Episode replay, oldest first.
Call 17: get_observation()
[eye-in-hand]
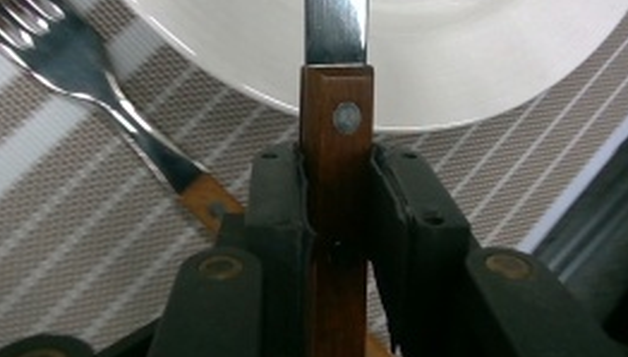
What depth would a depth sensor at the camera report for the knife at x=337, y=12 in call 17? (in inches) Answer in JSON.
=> {"result_in": 3.6}
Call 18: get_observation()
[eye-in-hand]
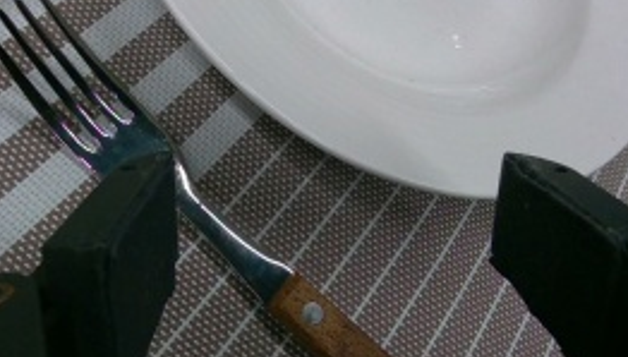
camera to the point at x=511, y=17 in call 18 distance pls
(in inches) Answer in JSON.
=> {"result_in": 8.0}
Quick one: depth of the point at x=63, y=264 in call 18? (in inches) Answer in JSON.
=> {"result_in": 2.6}
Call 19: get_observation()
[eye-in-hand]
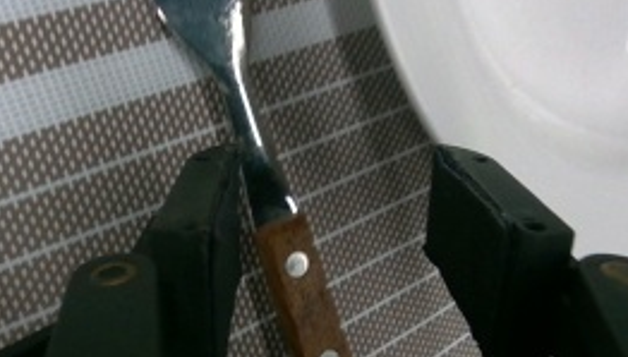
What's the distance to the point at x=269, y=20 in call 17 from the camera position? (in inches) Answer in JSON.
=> {"result_in": 5.7}
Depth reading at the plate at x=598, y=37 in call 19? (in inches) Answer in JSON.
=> {"result_in": 6.9}
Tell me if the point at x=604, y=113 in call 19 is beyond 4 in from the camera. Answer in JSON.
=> {"result": true}
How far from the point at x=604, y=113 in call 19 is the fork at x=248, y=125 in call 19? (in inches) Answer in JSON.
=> {"result_in": 4.7}
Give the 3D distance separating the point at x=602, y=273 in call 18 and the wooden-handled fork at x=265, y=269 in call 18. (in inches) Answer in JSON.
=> {"result_in": 3.8}
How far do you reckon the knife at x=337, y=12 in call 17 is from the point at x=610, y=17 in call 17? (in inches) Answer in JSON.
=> {"result_in": 5.0}
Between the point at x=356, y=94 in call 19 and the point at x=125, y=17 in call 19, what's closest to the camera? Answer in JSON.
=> {"result": "point at x=125, y=17 in call 19"}
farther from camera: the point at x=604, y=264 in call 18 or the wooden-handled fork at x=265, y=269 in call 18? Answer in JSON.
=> {"result": "wooden-handled fork at x=265, y=269 in call 18"}
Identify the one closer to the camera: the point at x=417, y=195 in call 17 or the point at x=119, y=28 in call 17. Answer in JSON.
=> {"result": "point at x=417, y=195 in call 17"}
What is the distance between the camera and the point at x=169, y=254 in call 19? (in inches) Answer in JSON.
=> {"result_in": 2.9}
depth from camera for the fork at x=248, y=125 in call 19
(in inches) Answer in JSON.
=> {"result_in": 5.0}
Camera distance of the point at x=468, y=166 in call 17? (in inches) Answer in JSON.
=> {"result_in": 8.1}
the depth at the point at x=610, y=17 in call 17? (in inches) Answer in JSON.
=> {"result_in": 6.8}
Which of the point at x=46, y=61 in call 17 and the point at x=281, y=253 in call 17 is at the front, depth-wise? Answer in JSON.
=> {"result": "point at x=281, y=253 in call 17"}
